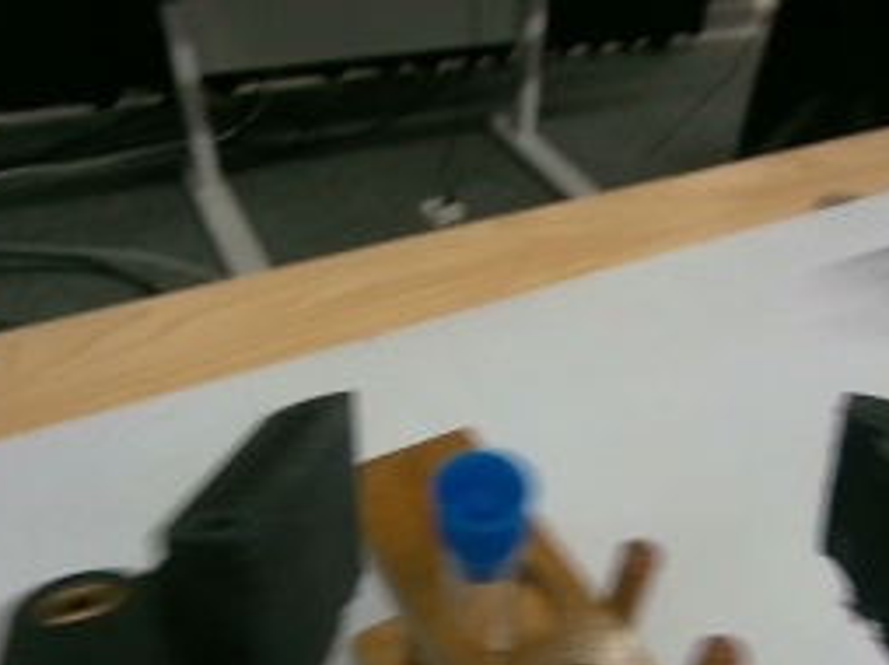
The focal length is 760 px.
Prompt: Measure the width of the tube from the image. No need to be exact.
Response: Approx. 1 cm

